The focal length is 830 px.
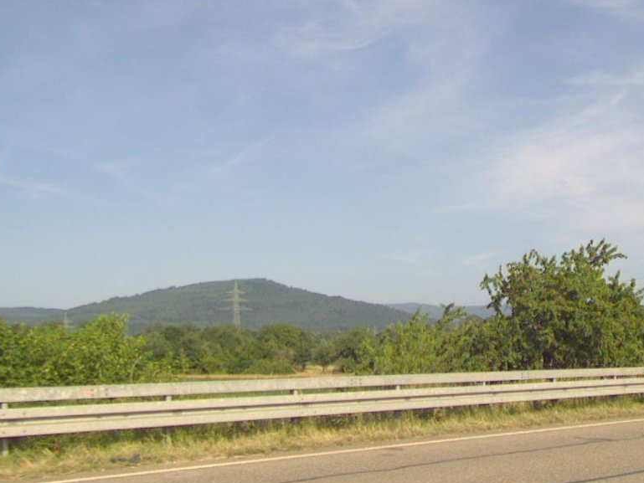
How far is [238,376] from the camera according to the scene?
11367 mm

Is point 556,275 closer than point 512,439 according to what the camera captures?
No

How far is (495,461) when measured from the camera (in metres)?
9.43

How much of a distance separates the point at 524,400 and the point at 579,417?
3.59 ft

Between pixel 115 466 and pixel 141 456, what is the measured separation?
1.58 ft

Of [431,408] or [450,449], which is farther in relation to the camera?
[431,408]

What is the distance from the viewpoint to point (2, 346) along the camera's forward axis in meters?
16.1

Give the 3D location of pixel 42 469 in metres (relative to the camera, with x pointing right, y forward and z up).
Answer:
(-2.99, 9.00, -2.36)

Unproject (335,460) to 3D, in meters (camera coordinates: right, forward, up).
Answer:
(0.16, 9.58, -2.48)

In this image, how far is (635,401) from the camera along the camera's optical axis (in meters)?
16.3

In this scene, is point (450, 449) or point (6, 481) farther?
point (450, 449)

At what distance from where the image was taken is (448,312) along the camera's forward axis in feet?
129

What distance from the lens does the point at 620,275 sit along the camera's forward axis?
34647 millimetres

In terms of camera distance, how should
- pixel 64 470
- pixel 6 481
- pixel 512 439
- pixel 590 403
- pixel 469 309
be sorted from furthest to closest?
1. pixel 469 309
2. pixel 590 403
3. pixel 512 439
4. pixel 64 470
5. pixel 6 481

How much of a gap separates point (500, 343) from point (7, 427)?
1123 inches

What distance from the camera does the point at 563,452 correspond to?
1018 cm

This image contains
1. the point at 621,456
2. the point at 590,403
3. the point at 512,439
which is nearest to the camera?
the point at 621,456

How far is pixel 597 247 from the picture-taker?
3752cm

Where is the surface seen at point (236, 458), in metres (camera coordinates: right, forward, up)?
(-1.02, 9.93, -2.51)

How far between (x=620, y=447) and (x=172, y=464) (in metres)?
5.88

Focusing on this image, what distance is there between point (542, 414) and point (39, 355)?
30.4 feet

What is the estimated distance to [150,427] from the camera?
10855 mm

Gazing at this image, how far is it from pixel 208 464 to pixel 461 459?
296 cm
